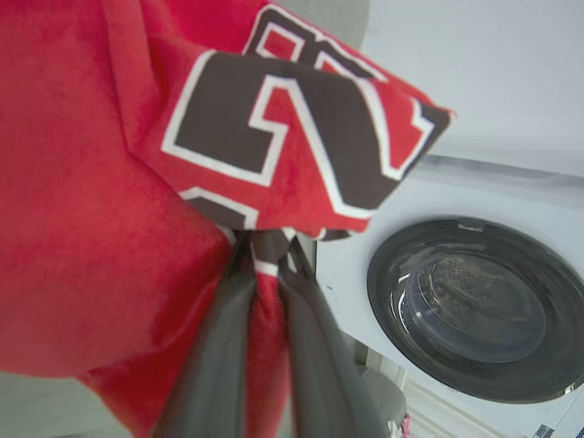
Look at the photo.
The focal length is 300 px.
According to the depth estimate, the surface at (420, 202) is sixty-seven centimetres from the camera.
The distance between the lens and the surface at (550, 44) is forty-six centimetres.
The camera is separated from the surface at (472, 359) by seventy centimetres.
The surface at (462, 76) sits fifty-eight centimetres from the camera.
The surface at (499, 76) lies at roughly fifty-four centimetres from the camera.
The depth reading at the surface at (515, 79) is fifty-three centimetres.
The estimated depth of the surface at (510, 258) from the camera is fifty-nine centimetres.
